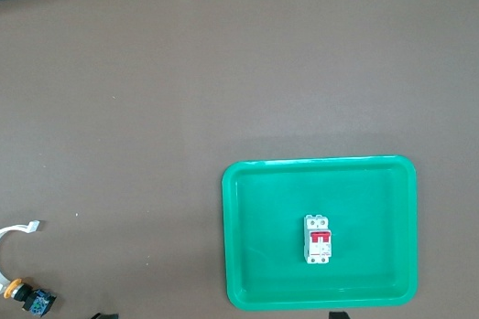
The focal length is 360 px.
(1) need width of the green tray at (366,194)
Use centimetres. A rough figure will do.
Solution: Approx. 33 cm.
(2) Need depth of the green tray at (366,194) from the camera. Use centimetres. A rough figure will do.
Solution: Approx. 63 cm.
